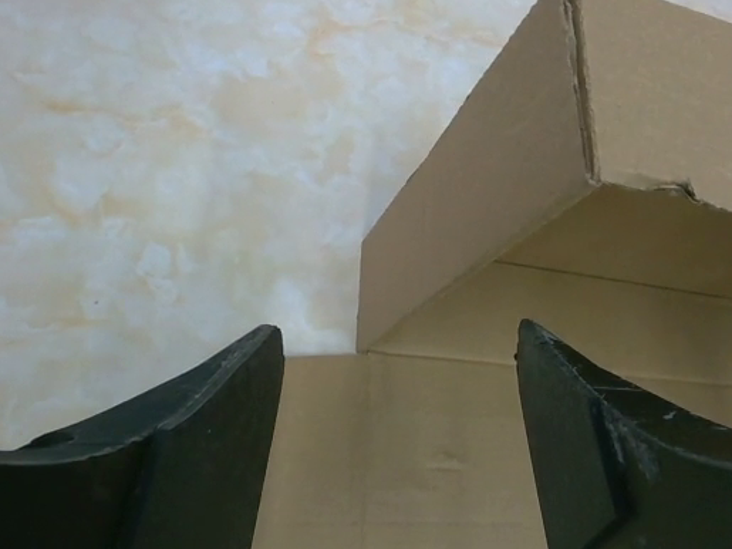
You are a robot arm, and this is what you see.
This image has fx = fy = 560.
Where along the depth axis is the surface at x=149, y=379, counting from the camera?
24 centimeters.
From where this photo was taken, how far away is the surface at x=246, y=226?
About 28 centimeters from the camera.
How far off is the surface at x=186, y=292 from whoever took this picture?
It's 26 centimeters away.
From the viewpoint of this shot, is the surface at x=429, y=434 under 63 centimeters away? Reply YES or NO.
YES
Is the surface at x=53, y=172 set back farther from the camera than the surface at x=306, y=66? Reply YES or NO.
NO
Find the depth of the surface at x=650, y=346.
It's about 31 centimeters away.
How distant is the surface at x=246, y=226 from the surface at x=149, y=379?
I get 8 centimeters.
